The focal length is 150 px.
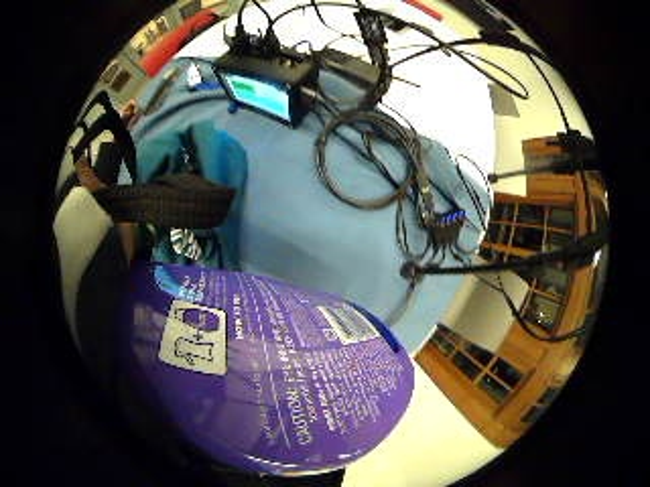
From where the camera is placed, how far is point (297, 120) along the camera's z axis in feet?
0.625

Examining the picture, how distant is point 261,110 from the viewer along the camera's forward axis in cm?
17.4

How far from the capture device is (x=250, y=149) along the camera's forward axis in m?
0.194

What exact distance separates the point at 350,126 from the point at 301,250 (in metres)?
0.206

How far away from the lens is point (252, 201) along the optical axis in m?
0.204

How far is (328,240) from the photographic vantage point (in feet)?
0.743

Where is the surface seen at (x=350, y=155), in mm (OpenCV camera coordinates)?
(31, -120, 215)

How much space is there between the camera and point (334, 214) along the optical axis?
223 millimetres

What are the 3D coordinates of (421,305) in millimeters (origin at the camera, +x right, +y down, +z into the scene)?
(194, 150, 276)

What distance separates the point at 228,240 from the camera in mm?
189

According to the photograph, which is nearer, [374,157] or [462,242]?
[374,157]

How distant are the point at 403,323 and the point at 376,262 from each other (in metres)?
0.164

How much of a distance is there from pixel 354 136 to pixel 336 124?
0.033 meters

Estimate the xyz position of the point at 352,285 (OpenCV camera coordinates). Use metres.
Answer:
(0.037, 0.083, 0.241)

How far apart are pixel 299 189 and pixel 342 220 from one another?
76 mm

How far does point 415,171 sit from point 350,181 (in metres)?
0.104

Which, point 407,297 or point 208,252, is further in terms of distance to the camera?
point 407,297

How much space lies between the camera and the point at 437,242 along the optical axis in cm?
23.6

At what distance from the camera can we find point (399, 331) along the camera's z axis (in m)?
0.273

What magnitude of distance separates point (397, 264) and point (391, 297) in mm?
64
